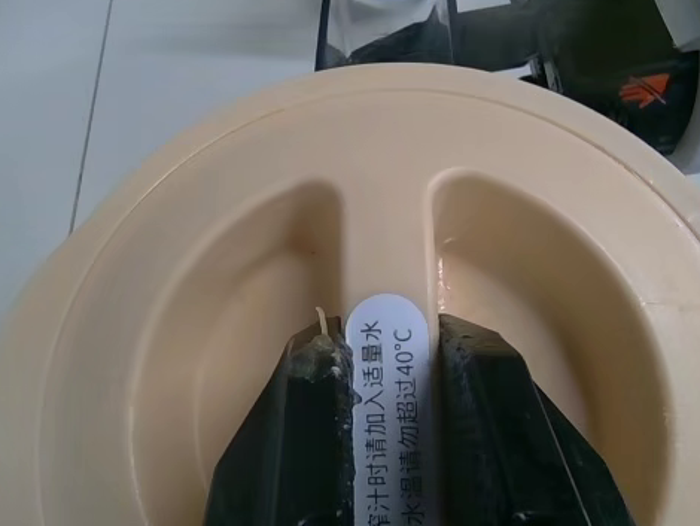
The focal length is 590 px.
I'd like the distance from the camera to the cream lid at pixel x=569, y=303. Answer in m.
0.108 meters or so.
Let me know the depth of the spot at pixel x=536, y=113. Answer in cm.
The camera is 11.2 centimeters from the spot at pixel x=536, y=113.
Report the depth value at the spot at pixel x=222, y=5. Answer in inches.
Depth: 13.0 inches.
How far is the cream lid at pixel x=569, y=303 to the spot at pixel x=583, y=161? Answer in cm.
It comes to 2.6 centimeters.
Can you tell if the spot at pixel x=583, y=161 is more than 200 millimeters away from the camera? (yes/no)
No
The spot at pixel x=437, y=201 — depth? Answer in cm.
10.8 centimeters.
